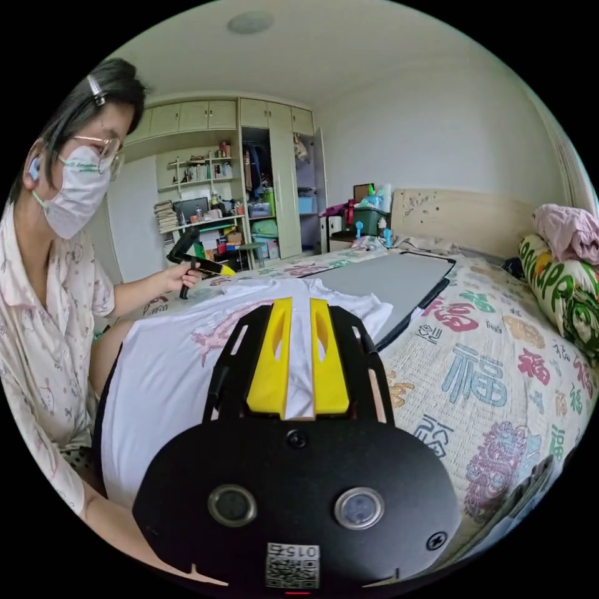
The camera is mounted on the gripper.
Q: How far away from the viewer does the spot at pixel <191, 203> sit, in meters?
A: It's roughly 2.69 m from the lens.
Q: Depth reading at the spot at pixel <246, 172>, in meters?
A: Around 2.58 m.
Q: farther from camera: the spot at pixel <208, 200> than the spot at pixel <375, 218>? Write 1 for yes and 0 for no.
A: 1
